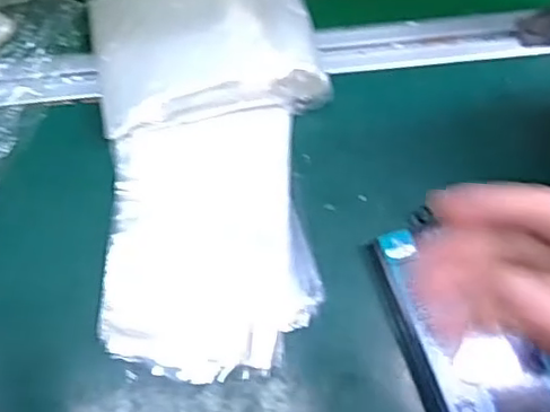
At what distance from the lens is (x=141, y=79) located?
1.699ft

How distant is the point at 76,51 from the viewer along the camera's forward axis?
0.555 metres

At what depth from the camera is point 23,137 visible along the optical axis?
517 mm

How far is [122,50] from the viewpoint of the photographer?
0.528 m

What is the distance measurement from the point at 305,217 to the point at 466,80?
19.4 centimetres

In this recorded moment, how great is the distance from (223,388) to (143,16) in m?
0.298

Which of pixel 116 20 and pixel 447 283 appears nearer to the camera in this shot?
pixel 447 283

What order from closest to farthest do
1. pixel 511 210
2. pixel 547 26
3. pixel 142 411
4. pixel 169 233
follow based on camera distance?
pixel 511 210 < pixel 142 411 < pixel 169 233 < pixel 547 26

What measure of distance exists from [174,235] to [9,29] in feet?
0.736

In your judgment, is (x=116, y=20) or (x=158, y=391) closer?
(x=158, y=391)

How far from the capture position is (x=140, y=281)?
0.494 metres

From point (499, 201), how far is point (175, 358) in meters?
0.269

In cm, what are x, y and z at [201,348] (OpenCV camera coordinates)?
(-5.3, 10.1, 48.3)

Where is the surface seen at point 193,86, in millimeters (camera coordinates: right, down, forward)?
(-62, -91, 509)

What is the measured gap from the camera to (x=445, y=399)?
0.476 meters

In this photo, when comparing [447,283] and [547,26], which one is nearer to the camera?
[447,283]

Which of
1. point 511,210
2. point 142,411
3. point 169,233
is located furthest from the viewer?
point 169,233

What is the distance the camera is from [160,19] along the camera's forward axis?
21.13 inches

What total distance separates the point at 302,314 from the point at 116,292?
13.5cm

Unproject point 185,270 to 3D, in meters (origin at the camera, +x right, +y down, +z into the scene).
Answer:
(-0.067, 0.048, 0.503)

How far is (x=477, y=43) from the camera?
60.9cm

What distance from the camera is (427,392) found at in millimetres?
481

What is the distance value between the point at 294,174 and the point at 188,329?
0.145m
